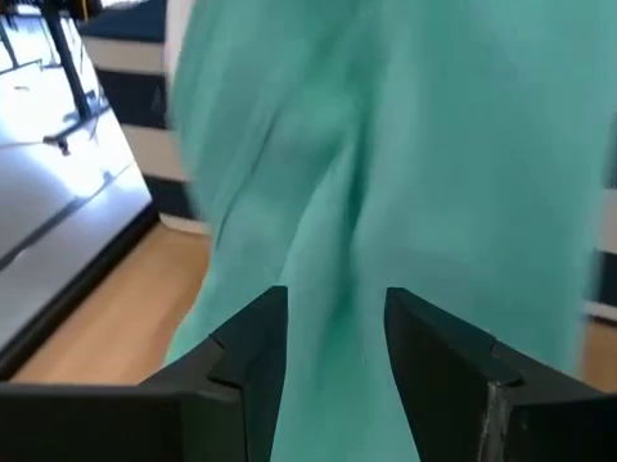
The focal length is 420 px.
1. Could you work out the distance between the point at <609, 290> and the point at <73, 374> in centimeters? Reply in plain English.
Around 53.4 cm.
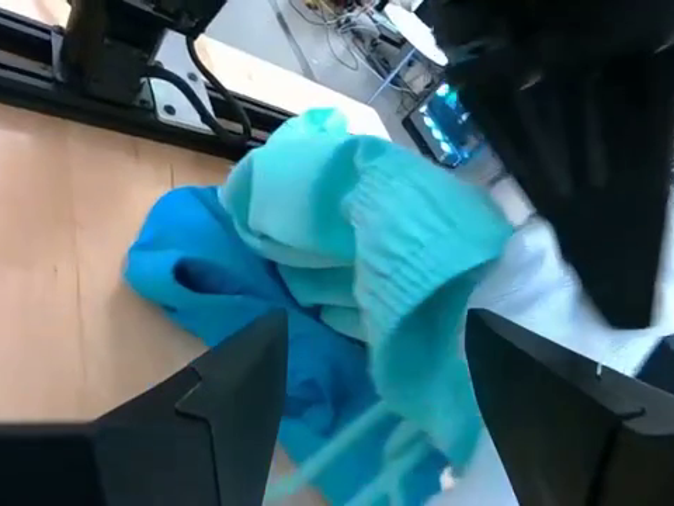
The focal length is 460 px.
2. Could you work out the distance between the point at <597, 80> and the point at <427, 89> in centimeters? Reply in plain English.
Around 330.1 cm.
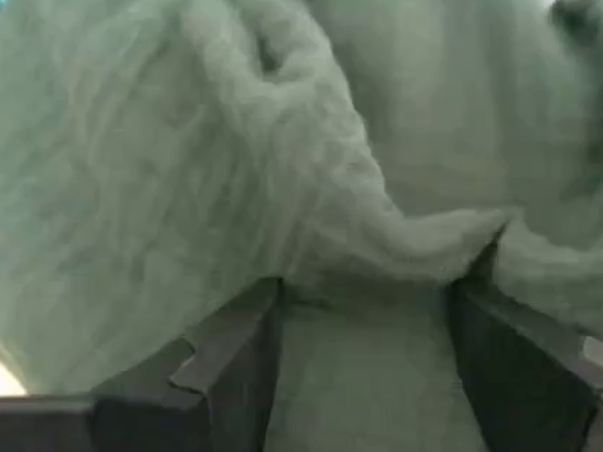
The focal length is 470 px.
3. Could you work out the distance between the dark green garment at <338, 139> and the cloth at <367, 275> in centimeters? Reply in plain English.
Around 2.8 cm.
